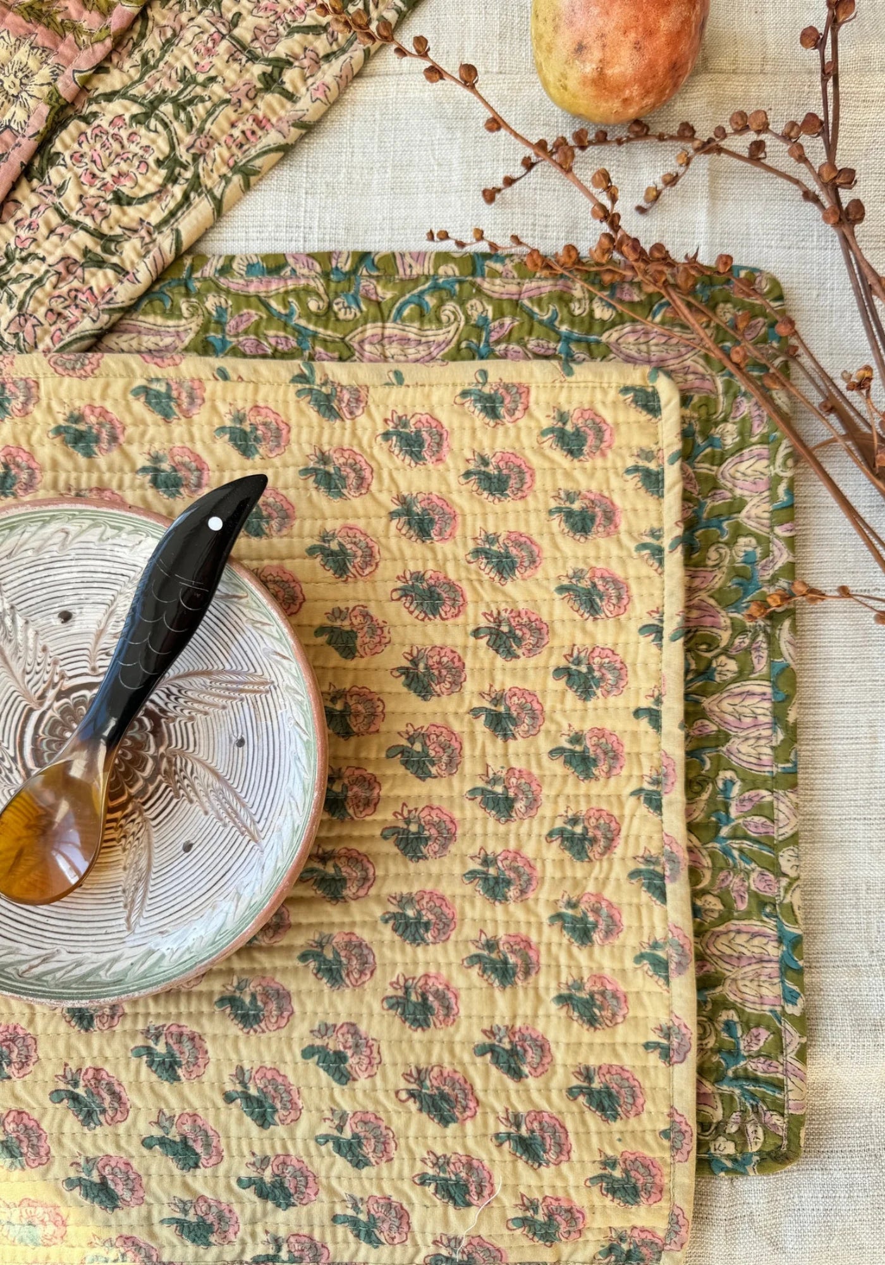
How much extra depth does the green quilted placemat located at (714,593) have over the bird-shaped spoon handle located at (169,606)? (Unit: cm) No need to be exact.

7

Depth to the surface at (665,1085), please. (Unit: cm) No need to be exact.

41

In this picture, how far from the camera is the surface at (861,83)? (Unit: cm) No need to be exact.

45

59 cm: is the surface at (670,475) farther than that from the camera?

No

What's the 3D distance the green quilted placemat located at (714,593) to the bird-shaped spoon handle located at (169,606)? (Unit: cm) No need to be exact.

20

Quick check: how far is the surface at (670,475) from the surface at (425,1061)? (Unit: cm) No need to be exact.

23

What is the direct line distance between the surface at (861,83) and the surface at (665,1085)? (Unit: cm) No need to be exact.

40

How far away from the viewer does the surface at (425,1061) sit? (Unit: cm) No need to be exact.

41

